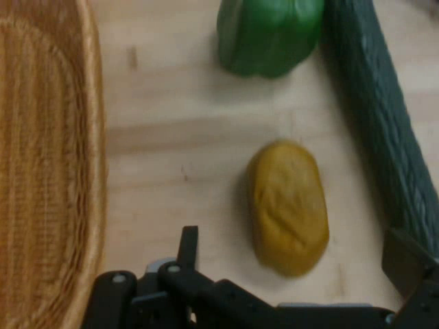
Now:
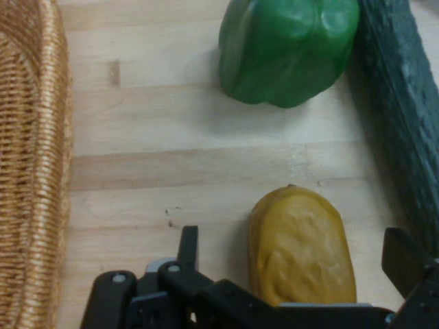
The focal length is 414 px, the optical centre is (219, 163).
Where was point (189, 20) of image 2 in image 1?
[191, 11]
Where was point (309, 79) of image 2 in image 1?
[289, 55]
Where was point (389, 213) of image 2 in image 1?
[358, 158]
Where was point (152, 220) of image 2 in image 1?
[171, 175]
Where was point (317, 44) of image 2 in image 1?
[292, 28]
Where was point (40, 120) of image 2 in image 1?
[85, 98]
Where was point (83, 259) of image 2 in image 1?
[119, 208]
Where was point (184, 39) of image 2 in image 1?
[187, 27]
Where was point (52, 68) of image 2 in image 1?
[92, 57]
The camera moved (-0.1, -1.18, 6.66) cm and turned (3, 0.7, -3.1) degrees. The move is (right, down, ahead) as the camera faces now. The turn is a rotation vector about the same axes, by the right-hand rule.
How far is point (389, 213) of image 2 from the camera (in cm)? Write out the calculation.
Same point in image 1: (358, 158)
Lens distortion: small
Without the rotation = (358, 158) rotated by (-3, -0.7, 3.1) degrees = (352, 187)
Shift in x = 352 - 389 = -37 px
Pixels from centre = 352 - 219 = 133 px
Depth = (focal length * move right - pixels from centre * move ahead) / shift = (414 * (-0.1) - 133 * 6.66) / (-37) = (-41.4 - 885.78) / (-37) = -927.18 / (-37) = 25.1 cm
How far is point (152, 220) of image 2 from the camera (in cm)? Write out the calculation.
Same point in image 1: (171, 175)
Lens distortion: small
Without the rotation = (171, 175) rotated by (-3, -0.7, 3.1) degrees = (165, 194)
Shift in y = 194 - 220 = -26 px
Pixels from centre = 194 - 163 = 31 px
Depth = (focal length * move down - pixels from centre * move ahead) / shift = (414 * (-1.18) - 31 * 6.66) / (-26) = (-488.52 - 206.46) / (-26) = -694.98 / (-26) = 26.7 cm
